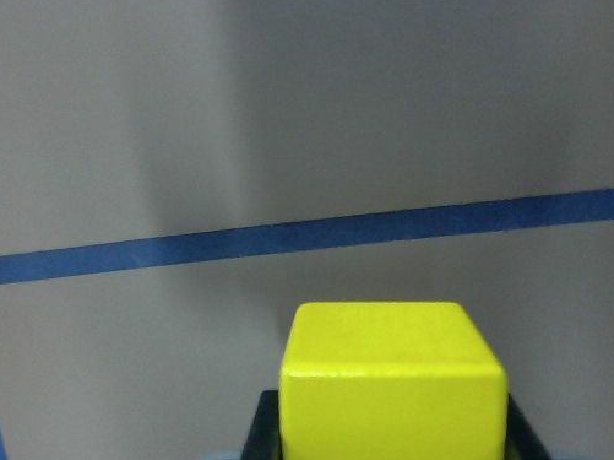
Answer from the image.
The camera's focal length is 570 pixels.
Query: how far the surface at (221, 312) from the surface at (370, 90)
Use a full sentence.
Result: A straight line from the surface at (221, 312) to the surface at (370, 90) would be 3.5 inches long.
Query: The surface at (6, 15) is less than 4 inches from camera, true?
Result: no
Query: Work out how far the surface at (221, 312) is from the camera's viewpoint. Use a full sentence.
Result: The surface at (221, 312) sits 7.8 inches from the camera.
